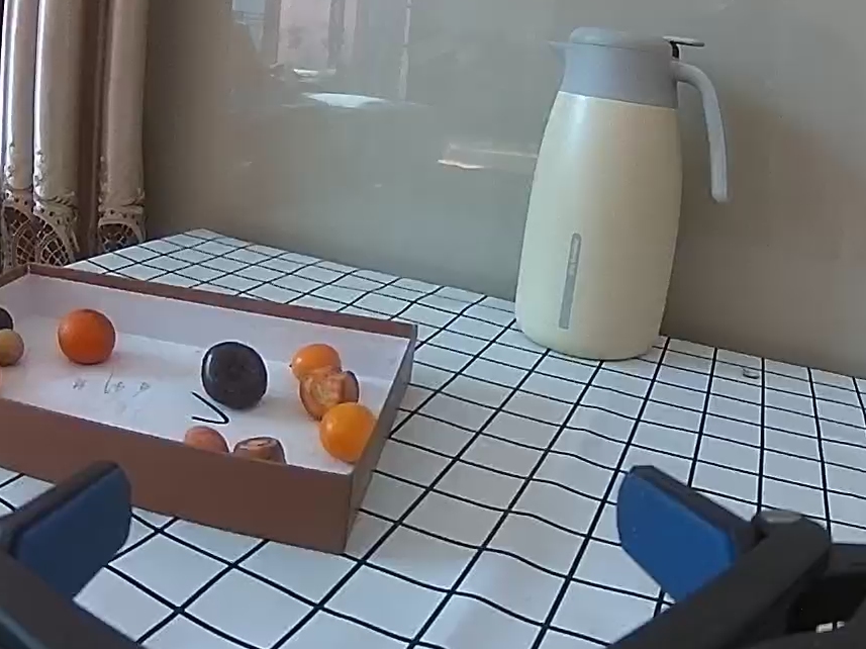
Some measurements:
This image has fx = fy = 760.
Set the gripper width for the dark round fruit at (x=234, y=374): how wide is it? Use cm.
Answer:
4.3
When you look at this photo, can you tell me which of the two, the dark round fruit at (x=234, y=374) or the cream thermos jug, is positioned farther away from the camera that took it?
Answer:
cream thermos jug
